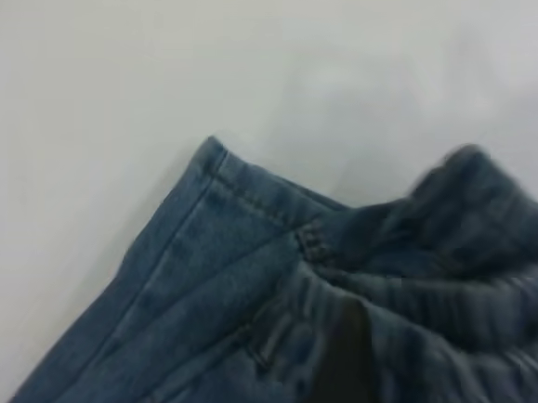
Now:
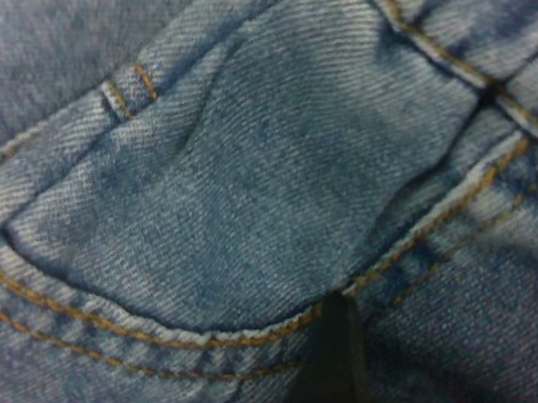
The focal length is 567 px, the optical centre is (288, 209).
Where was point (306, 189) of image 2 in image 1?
out of view
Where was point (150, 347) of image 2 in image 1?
out of view
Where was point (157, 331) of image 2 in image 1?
out of view
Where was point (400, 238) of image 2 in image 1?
out of view
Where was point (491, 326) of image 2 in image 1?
out of view
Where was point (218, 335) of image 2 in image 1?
out of view
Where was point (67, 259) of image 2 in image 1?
out of view
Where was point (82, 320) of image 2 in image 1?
out of view
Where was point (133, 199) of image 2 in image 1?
out of view
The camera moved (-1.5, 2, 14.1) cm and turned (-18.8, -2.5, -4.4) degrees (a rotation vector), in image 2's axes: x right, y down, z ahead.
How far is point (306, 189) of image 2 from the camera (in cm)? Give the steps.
Same point in image 1: out of view, so can't triangulate
Depth by eye ≈ 11.5 cm
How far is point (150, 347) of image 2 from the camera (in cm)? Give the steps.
Same point in image 1: out of view, so can't triangulate
Depth by eye ≈ 11.9 cm
